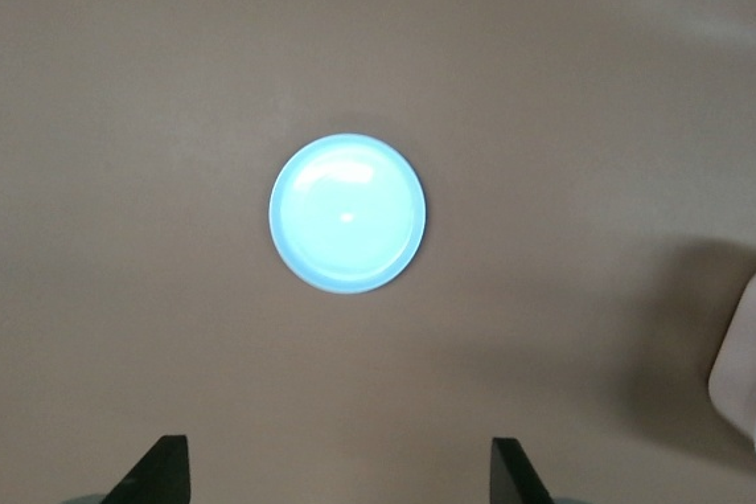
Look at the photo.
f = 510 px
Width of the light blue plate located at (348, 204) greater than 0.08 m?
yes
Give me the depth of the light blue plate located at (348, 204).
approx. 61.2 cm
